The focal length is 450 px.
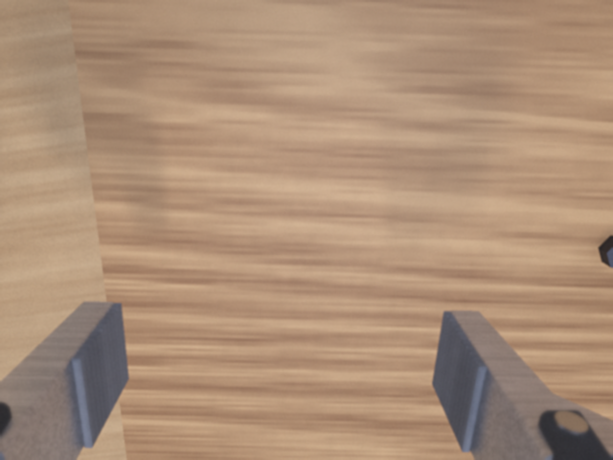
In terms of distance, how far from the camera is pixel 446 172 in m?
0.144

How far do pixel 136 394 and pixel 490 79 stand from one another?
0.163m

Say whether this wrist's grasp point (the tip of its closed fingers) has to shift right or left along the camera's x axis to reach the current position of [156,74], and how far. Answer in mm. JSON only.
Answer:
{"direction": "left", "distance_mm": 39}

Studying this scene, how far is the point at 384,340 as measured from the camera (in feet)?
0.538

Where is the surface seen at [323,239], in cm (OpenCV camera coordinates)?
(0.6, 0.3, 15.1)

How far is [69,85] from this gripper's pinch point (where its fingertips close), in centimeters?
9.9

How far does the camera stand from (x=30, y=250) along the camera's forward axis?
0.500ft

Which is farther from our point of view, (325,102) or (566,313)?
(566,313)

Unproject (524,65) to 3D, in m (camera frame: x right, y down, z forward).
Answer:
(0.064, -0.048, 0.134)

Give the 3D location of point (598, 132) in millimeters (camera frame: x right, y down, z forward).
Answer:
(90, -30, 140)

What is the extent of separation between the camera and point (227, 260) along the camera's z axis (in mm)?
154

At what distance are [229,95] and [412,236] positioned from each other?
74 millimetres

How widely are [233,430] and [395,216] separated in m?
0.104

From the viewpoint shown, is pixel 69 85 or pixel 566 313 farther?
pixel 566 313

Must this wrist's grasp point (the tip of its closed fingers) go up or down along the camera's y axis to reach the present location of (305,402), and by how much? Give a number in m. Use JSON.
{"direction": "down", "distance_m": 0.038}

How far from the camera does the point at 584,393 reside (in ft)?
0.564

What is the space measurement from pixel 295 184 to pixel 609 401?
0.146 m

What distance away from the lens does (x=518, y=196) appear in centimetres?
14.7

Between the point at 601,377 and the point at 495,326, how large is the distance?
1.89 inches

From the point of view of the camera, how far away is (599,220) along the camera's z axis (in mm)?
150

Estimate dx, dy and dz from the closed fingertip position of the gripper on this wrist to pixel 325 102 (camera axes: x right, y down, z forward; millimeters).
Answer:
(11, -66, 26)

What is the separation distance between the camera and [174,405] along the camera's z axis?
17.3 centimetres

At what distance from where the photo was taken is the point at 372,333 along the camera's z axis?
6.42 inches

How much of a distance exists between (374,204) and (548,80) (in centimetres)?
6.3
